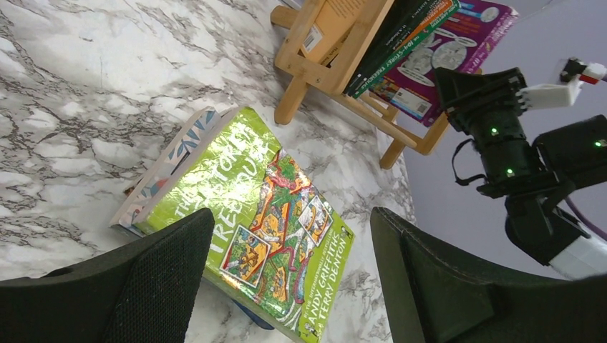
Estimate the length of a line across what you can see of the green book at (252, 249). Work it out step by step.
Actual size ≈ 13.2 cm
Edges: (219, 288), (311, 182)
Size in pixels = √((311 - 219)² + (288 - 182)²) = 140 px
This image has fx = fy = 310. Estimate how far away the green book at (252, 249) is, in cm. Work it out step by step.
Distance = focal length × actual size / size in pixels = 310 × 13.2 / 140 = 29.2 cm
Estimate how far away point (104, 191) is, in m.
0.262
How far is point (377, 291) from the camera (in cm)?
57.2
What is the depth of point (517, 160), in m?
0.367
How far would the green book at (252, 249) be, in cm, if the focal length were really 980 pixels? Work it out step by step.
Distance = focal length × actual size / size in pixels = 980 × 13.2 / 140 = 92.4 cm
